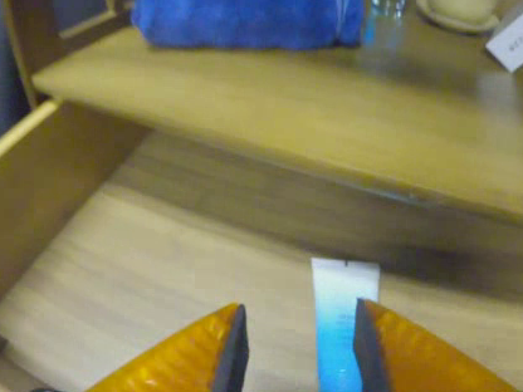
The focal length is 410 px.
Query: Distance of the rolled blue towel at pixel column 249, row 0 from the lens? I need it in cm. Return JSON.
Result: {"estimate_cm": 24}
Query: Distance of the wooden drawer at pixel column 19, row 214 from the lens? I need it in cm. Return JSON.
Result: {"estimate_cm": 25}
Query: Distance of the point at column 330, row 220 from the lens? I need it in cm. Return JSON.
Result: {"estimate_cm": 31}
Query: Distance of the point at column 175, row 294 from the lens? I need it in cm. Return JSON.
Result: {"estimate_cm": 27}
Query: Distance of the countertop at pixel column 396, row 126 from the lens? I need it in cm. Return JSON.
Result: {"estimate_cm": 22}
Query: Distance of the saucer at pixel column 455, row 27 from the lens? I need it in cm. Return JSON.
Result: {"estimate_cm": 31}
